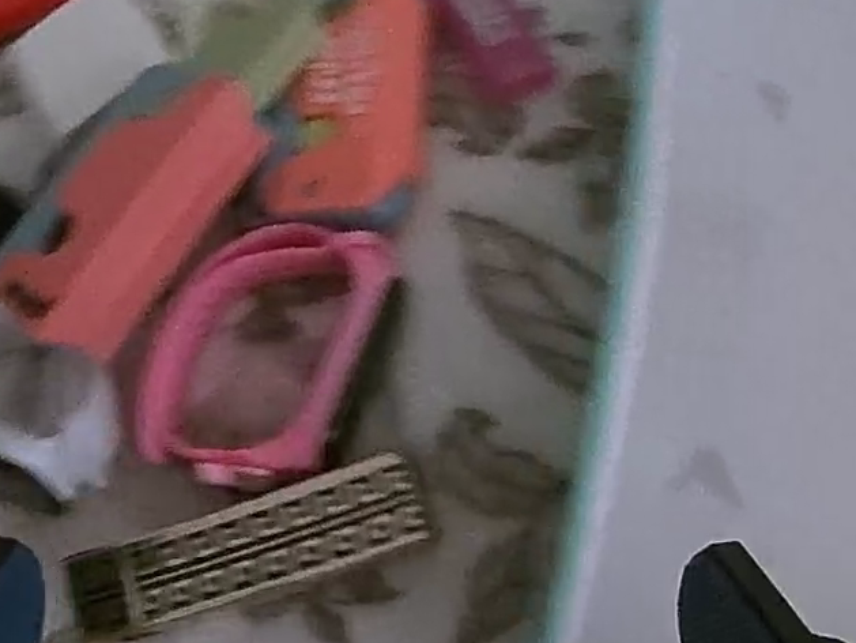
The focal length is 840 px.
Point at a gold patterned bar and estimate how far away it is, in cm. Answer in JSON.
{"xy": [259, 548], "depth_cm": 16.6}
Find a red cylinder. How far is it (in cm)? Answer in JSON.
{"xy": [7, 3], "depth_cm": 23.6}
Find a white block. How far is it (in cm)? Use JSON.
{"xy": [82, 57], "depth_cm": 20.6}
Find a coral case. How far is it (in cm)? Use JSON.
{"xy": [136, 207], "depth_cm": 16.7}
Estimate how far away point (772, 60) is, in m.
0.190
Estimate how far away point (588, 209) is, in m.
0.190
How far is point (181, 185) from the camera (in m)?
0.170
